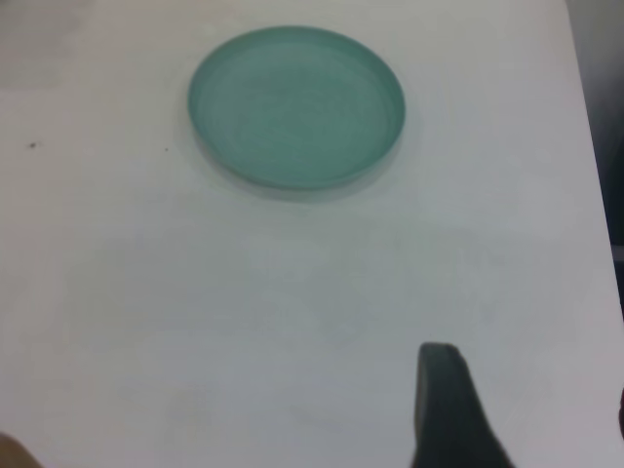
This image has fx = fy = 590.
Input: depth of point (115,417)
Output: It's roughly 41.8 cm from the lens.
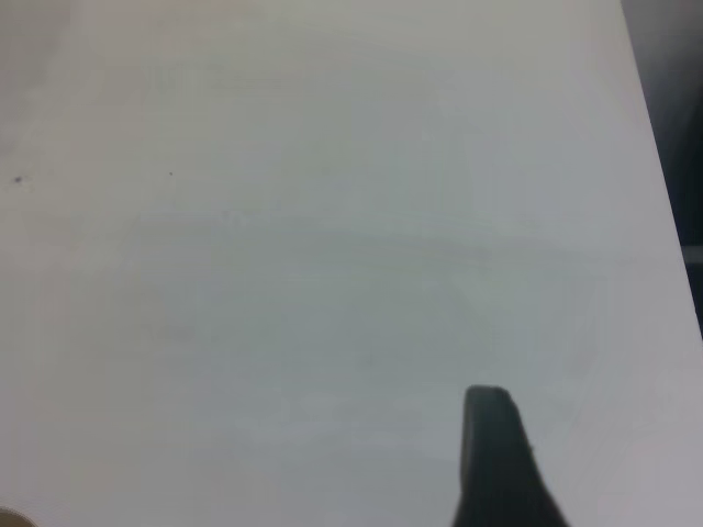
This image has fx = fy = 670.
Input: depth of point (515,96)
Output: It's roughly 59.7 cm from the lens.
